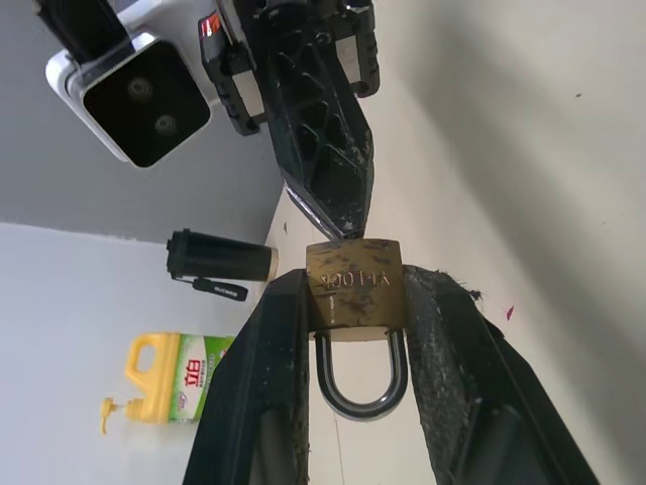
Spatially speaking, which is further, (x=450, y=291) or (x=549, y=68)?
(x=549, y=68)

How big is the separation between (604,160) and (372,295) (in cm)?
11.0

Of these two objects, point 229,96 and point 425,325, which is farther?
point 229,96

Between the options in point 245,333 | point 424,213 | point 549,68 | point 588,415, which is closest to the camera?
point 245,333

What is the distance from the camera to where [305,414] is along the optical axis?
6.7cm

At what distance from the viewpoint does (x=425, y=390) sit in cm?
8.0

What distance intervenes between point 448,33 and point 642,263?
188 mm

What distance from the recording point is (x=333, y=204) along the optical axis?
0.111 metres

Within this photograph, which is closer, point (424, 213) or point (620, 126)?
point (620, 126)

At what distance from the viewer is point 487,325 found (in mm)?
71

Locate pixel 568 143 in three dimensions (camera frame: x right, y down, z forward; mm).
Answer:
(98, -40, 156)

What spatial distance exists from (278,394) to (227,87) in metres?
0.125

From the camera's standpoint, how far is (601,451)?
0.129 m

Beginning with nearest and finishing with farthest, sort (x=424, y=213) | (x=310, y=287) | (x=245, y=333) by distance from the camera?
1. (x=245, y=333)
2. (x=310, y=287)
3. (x=424, y=213)

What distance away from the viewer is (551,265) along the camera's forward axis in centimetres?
15.6

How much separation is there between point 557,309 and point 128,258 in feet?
2.613

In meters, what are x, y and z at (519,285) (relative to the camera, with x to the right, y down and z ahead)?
(0.084, 0.018, 0.170)

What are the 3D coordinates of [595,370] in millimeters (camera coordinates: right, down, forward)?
(93, 43, 134)

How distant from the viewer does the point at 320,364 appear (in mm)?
98

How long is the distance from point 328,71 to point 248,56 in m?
0.033

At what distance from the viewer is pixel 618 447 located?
12.4 cm

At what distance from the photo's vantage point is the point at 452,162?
0.229m

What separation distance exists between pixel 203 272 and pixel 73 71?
48.9 cm
